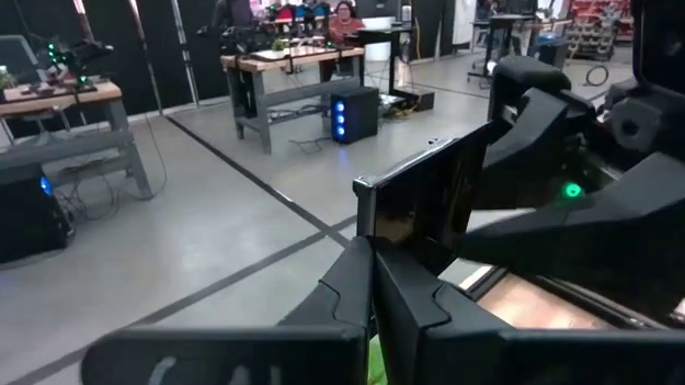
Of the spot at pixel x=431, y=42 and the spot at pixel x=415, y=222, the one in front from the camera's view is the spot at pixel x=415, y=222.
Of the spot at pixel x=381, y=190 and the spot at pixel x=53, y=219, the one in front from the camera's view is the spot at pixel x=381, y=190.
Of the spot at pixel x=252, y=276 and the spot at pixel x=574, y=154, the one in front from the camera's view is the spot at pixel x=574, y=154.
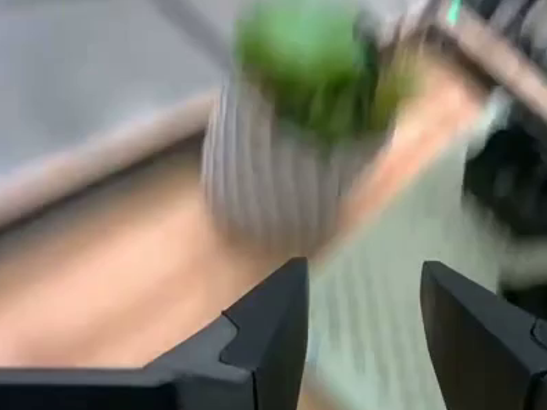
Of the spot at pixel x=232, y=330 and the spot at pixel x=308, y=160, the one in front from the camera's view is the spot at pixel x=232, y=330.
Of the spot at pixel x=159, y=260 and the spot at pixel x=503, y=164, the one in front from the camera's view is the spot at pixel x=503, y=164.
Of the spot at pixel x=149, y=228 and the spot at pixel x=470, y=214, the one in front from the camera's view is the spot at pixel x=470, y=214.
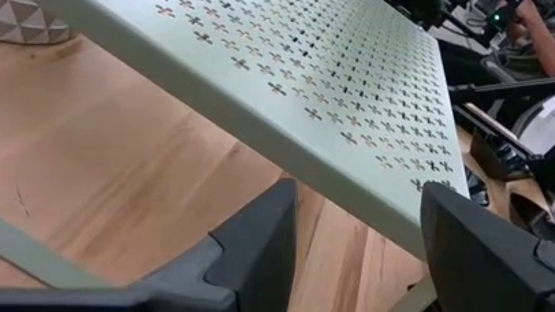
Of the spot at pixel x=140, y=227 and the spot at pixel x=380, y=86, the one in front from the camera's view is the spot at pixel x=380, y=86.
Of the spot at pixel x=259, y=219 and the spot at pixel x=145, y=169, the one in front from the camera's view is the spot at pixel x=259, y=219.
Of the spot at pixel x=548, y=167 and the spot at pixel x=350, y=52, the one in front from the camera's view is the spot at pixel x=350, y=52.
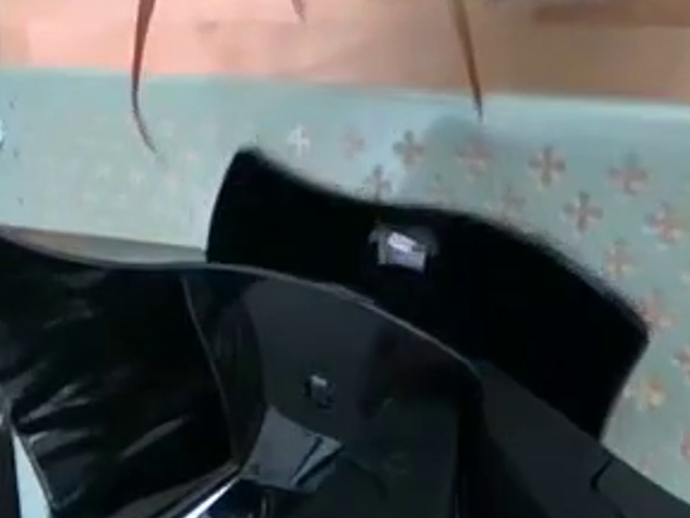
Of the spot at pixel x=118, y=85 and the spot at pixel x=672, y=241, the one in front from the camera's view is the spot at pixel x=672, y=241.
Of the spot at pixel x=557, y=8 and the spot at pixel x=70, y=384, the one in front from the camera's view is the spot at pixel x=70, y=384.
Of the spot at pixel x=684, y=435 and the spot at pixel x=396, y=58, the one in front from the camera's view is the spot at pixel x=684, y=435.
